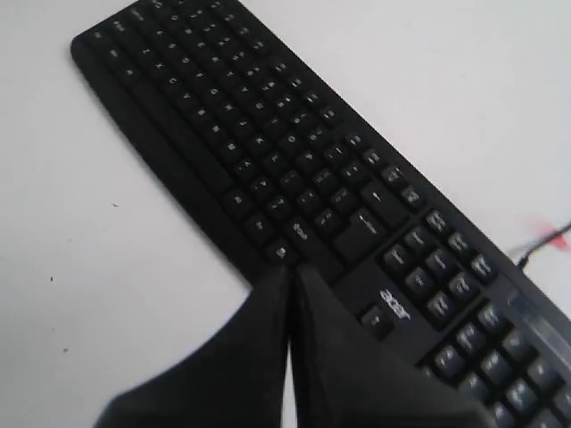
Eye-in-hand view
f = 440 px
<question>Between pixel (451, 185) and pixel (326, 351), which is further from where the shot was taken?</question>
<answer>pixel (451, 185)</answer>
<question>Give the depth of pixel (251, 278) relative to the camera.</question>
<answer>29.2 cm</answer>
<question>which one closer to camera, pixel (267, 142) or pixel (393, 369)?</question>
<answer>pixel (393, 369)</answer>
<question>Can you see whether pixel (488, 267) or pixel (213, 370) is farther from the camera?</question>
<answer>pixel (488, 267)</answer>
